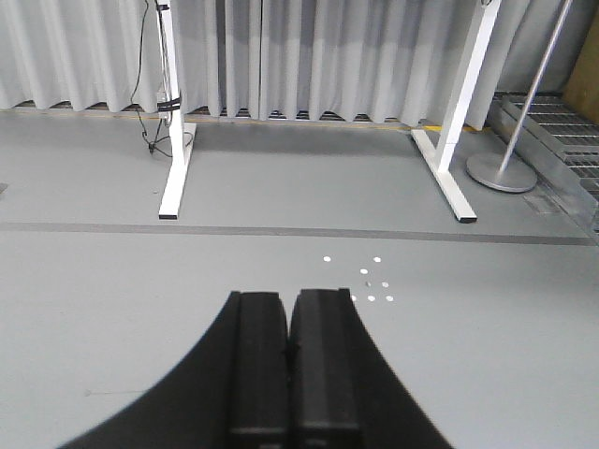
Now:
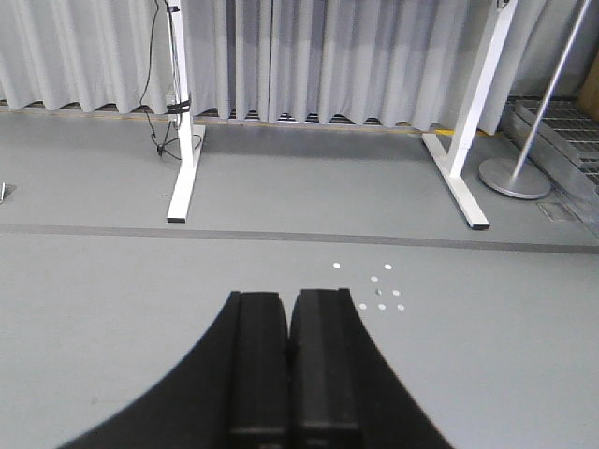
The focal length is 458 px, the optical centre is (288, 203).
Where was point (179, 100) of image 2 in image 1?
[169, 98]
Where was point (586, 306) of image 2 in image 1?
[571, 295]
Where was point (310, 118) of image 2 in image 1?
[300, 115]
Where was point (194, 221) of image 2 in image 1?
[186, 217]
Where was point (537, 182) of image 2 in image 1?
[524, 176]
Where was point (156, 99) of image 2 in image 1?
[147, 98]
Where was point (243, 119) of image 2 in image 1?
[234, 116]
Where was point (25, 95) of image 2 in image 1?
[16, 95]
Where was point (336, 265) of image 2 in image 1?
[326, 258]
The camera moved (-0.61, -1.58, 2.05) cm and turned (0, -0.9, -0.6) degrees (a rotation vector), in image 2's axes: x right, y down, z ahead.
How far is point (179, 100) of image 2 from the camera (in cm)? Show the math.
Match in image 1: (169, 98)
Lens distortion: small
Without the rotation = (169, 98) rotated by (0, 0.9, 0.6) degrees = (178, 97)
Parallax in y = 97 - 100 = -3 px, too small to triangulate
Estimated depth ≈ 160.1 cm
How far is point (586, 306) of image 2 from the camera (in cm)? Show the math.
Match in image 1: (571, 295)
Lens distortion: small
Without the rotation = (571, 295) rotated by (0, 0.9, 0.6) degrees = (580, 299)
Parallax in y = 299 - 306 = -7 px, too small to triangulate
Estimated depth ≈ 134.0 cm
